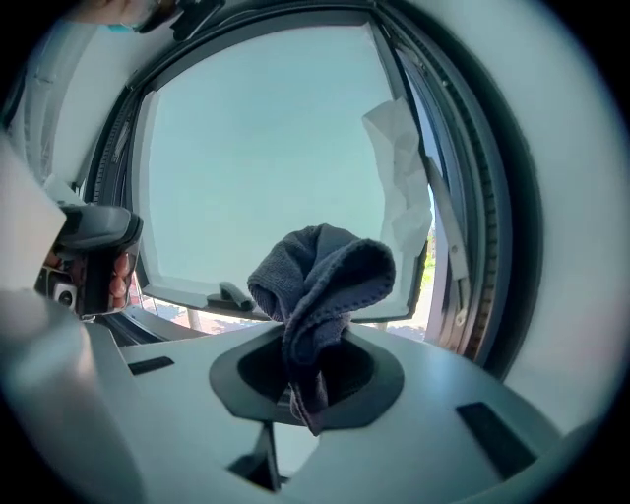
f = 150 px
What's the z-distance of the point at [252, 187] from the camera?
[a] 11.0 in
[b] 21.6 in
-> [a] 11.0 in
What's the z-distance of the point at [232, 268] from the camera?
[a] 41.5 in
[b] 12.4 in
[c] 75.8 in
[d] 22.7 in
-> [b] 12.4 in
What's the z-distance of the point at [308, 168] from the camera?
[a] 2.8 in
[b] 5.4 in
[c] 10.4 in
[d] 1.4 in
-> [c] 10.4 in
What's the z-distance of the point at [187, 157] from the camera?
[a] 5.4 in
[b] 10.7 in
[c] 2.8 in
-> [b] 10.7 in
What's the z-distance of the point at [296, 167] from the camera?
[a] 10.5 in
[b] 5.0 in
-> [a] 10.5 in
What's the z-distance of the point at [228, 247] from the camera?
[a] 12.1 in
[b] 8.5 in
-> [a] 12.1 in
